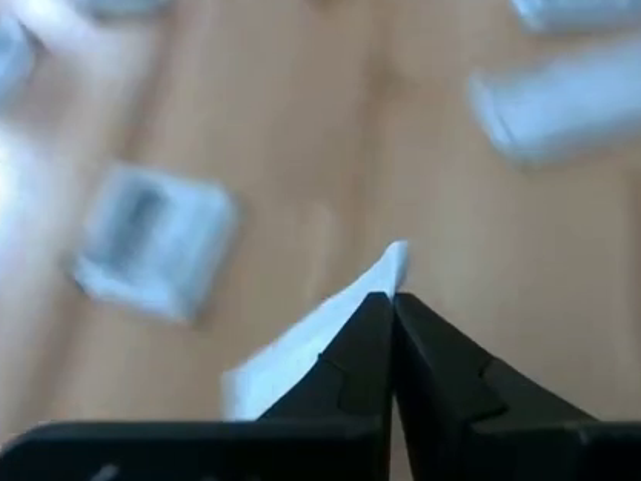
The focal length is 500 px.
closest to lens, the spot at (535, 26) or the spot at (614, 329): The spot at (614, 329)
the spot at (176, 211) observed depth: 20.1 centimeters
distance camera to the spot at (432, 186): 18.0 centimeters
the spot at (303, 332) camera range: 17.2 centimeters
est. distance the spot at (431, 326) to the spot at (176, 211): 14.0 centimeters
the spot at (329, 16)-the spot at (431, 326) closer to camera: The spot at (431, 326)
the spot at (432, 186) to the spot at (614, 329) straight line: 7.5 centimeters
